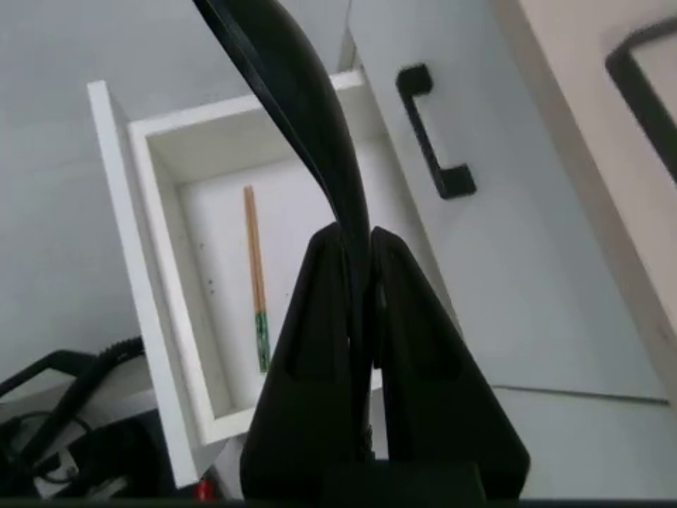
Operator: Say which is more distant from the camera: pixel x=670, y=201 or pixel x=213, y=68.
Robot: Pixel x=213, y=68.
Operator: pixel x=38, y=91 vs pixel x=422, y=92, which is further away
Robot: Pixel x=38, y=91.
Operator: How much extra distance from the camera does pixel x=38, y=76 have compared with pixel x=440, y=202 in mm? No need to be exact.
Robot: 636 mm.
Operator: How far away does pixel x=69, y=148 sit from the point where this was shot in mm? No need to be exact.
Robot: 985 mm.
Operator: Can you measure pixel x=213, y=68 to pixel x=440, y=202 in mm? No need to be exact.
Robot: 815 mm.
Operator: Estimate the distance that separates pixel x=69, y=148 and pixel x=38, y=91. [mm] No need to be exact.
Robot: 165 mm.
